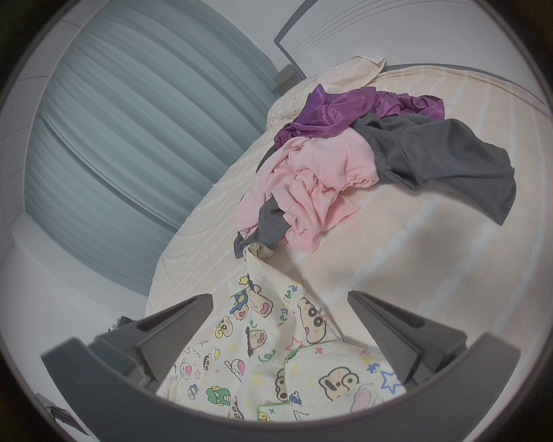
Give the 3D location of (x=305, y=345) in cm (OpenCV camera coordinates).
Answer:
(3.4, 14.0, 13.6)

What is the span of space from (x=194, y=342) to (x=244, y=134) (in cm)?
137.1

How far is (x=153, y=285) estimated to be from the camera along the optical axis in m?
0.900

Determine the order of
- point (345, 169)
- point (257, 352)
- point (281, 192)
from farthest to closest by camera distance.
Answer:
1. point (281, 192)
2. point (345, 169)
3. point (257, 352)

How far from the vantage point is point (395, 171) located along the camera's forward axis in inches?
5.70

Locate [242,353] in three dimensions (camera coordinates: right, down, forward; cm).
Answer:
(-5.1, 20.4, 18.1)

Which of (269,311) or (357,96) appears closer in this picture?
(269,311)

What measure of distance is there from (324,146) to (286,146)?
2.80 inches

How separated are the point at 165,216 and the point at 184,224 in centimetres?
47.1

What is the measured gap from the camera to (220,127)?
1.069 m

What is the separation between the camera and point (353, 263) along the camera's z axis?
17.0 centimetres

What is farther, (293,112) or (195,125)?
(195,125)

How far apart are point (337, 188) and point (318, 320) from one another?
0.169 m

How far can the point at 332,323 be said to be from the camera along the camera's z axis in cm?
14.6

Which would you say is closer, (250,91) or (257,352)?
(257,352)

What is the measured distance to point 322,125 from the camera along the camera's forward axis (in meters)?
0.215

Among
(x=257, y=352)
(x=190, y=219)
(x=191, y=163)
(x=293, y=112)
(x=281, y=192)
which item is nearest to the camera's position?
(x=257, y=352)

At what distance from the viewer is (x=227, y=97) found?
0.976 metres

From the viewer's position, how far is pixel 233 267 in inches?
12.91

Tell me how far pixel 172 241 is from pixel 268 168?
1.216 meters

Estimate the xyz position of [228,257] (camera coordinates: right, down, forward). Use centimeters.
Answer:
(-12.1, 9.2, 36.7)

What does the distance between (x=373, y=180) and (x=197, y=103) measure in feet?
4.473

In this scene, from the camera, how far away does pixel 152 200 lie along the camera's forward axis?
1167 millimetres
